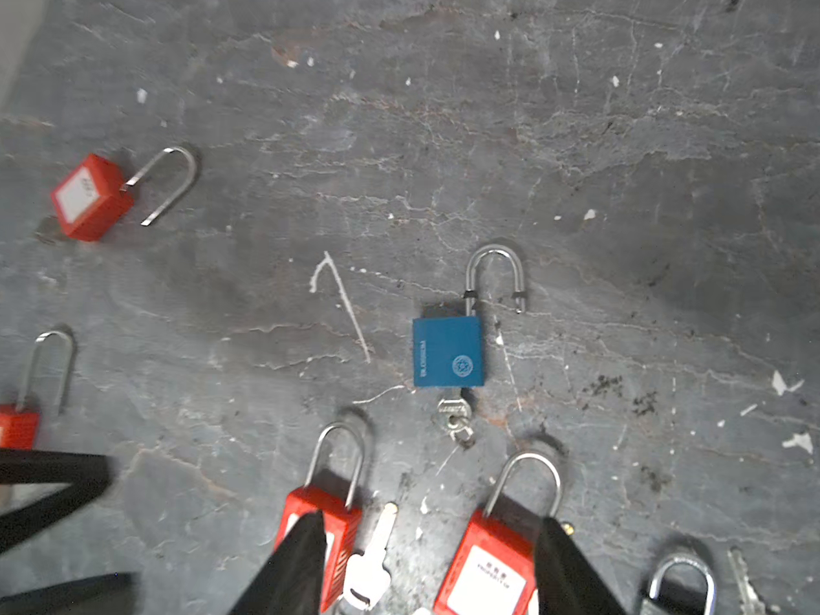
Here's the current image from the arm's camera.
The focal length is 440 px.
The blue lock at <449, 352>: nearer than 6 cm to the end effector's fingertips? nope
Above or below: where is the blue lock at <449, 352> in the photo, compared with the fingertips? above
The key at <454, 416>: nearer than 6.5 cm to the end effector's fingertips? nope
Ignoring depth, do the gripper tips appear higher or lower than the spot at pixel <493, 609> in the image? higher
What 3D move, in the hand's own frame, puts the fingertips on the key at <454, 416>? right 1.6 cm; down 7.8 cm; forward 11.8 cm
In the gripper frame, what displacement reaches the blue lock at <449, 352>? right 1.3 cm; down 4.4 cm; forward 12.7 cm
